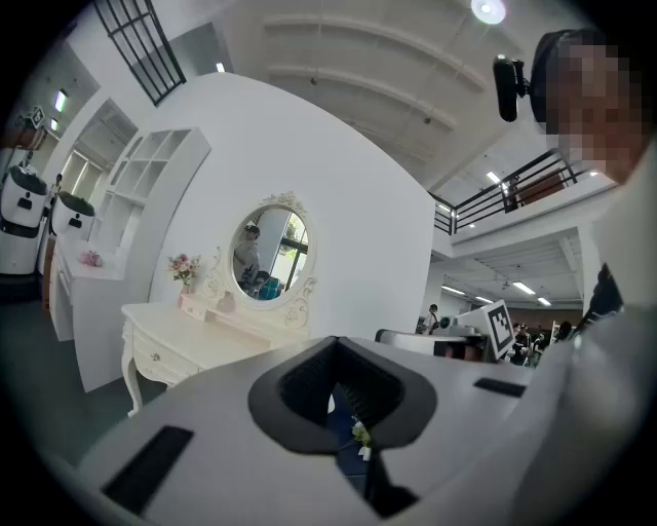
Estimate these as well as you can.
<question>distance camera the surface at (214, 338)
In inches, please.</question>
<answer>Close to 22.1 inches.</answer>
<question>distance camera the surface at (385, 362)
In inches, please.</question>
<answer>Close to 2.7 inches.</answer>
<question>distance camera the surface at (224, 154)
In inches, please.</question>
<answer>Close to 37.2 inches.</answer>
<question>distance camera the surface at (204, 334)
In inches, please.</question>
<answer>Close to 21.9 inches.</answer>
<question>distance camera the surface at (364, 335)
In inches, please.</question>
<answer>Close to 34.2 inches.</answer>
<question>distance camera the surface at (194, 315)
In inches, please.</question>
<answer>Close to 25.3 inches.</answer>
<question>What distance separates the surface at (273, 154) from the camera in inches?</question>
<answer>That's 38.0 inches.</answer>
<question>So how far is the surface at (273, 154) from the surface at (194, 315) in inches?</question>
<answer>Best guess: 45.8 inches.</answer>
